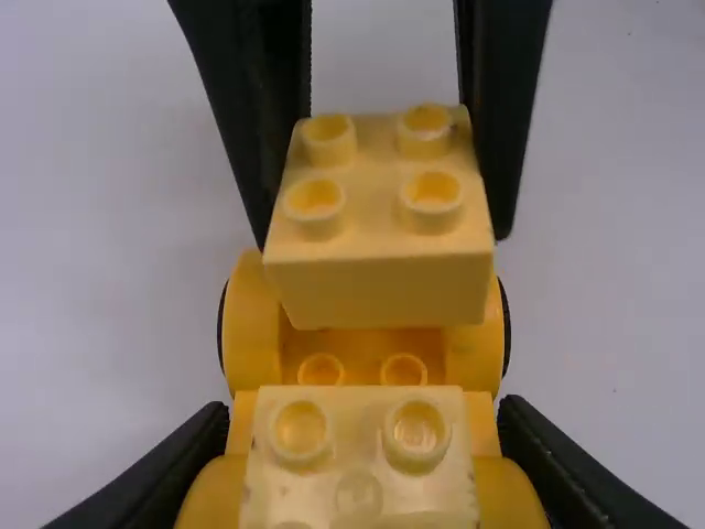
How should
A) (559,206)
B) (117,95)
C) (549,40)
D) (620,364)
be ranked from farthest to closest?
(549,40), (117,95), (559,206), (620,364)

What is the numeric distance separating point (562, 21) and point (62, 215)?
0.241 meters

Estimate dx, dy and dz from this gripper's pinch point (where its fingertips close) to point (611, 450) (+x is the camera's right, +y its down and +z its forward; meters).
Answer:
(0.057, 0.008, 0.004)

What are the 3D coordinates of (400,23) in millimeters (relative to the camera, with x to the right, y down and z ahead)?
(20, -125, 217)

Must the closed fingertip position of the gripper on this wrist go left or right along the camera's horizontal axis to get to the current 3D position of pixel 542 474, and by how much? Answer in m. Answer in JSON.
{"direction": "right", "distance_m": 0.027}

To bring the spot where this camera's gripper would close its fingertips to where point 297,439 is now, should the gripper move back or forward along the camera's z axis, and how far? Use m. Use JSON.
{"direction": "back", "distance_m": 0.031}

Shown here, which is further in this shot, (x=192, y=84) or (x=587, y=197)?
(x=192, y=84)

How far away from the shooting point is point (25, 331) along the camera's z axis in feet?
0.389

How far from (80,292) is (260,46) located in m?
0.100

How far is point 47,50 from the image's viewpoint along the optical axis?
206 millimetres

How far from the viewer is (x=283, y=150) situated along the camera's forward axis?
0.236ft

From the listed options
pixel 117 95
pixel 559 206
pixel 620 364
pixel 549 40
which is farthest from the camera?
pixel 549 40

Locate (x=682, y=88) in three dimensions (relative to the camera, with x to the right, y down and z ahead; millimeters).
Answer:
(136, -77, 181)

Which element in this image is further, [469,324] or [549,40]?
[549,40]

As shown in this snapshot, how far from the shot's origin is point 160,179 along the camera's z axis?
0.503 ft

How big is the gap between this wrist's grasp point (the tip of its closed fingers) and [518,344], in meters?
0.048

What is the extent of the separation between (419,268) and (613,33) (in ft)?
0.724

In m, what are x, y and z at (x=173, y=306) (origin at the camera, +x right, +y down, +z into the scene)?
(-0.054, 0.011, 0.122)

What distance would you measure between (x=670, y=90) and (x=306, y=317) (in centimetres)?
19.6

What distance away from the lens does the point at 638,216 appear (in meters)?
0.140

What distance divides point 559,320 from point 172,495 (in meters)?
0.101

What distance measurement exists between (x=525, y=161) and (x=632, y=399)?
0.088 metres

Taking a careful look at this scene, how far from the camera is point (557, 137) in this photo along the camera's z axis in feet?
0.537

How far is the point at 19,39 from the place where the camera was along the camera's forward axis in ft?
0.697

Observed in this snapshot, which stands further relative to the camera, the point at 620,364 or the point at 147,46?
the point at 147,46

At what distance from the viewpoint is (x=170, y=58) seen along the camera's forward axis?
0.200 m

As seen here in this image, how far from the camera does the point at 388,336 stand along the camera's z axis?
0.087 meters
